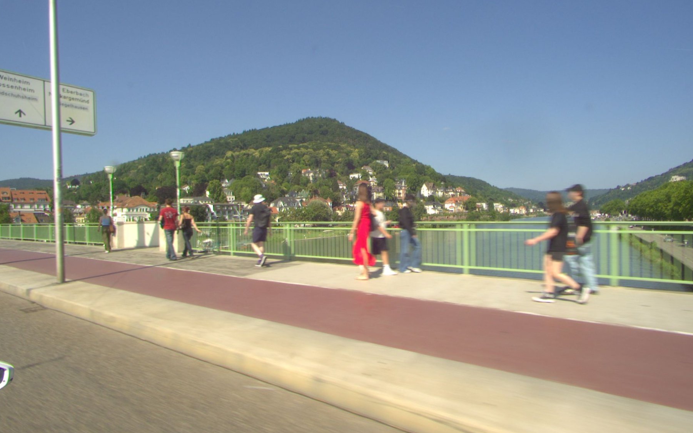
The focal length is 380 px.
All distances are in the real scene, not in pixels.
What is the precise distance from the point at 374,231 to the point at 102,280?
594cm

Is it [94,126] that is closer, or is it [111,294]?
[111,294]

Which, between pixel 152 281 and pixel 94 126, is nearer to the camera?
pixel 152 281

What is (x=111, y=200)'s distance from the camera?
16.8m

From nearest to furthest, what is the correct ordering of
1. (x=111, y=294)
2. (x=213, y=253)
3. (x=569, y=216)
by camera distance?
1. (x=569, y=216)
2. (x=111, y=294)
3. (x=213, y=253)

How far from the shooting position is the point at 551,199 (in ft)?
17.3

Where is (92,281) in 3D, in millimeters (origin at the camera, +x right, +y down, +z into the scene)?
(-5462, 1340, 8145)

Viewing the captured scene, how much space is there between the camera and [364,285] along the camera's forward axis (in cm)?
697

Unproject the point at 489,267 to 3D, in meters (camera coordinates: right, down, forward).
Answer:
(2.83, 0.97, 7.44)

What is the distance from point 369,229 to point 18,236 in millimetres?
28511

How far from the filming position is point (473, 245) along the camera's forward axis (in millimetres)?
7662

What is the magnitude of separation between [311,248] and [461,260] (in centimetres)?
410

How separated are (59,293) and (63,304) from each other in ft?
2.13

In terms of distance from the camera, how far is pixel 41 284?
797 cm

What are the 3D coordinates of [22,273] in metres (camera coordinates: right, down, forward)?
(-8.15, 1.38, 9.54)

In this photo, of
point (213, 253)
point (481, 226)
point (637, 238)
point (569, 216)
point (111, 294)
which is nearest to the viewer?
point (569, 216)

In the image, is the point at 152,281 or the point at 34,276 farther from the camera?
the point at 34,276

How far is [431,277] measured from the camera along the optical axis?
767 cm

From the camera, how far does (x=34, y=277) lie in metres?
8.76

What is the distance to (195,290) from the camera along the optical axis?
22.6 ft

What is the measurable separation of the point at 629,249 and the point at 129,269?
35.3 feet

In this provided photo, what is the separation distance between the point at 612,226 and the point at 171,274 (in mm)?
8923

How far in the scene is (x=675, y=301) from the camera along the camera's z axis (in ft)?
17.4
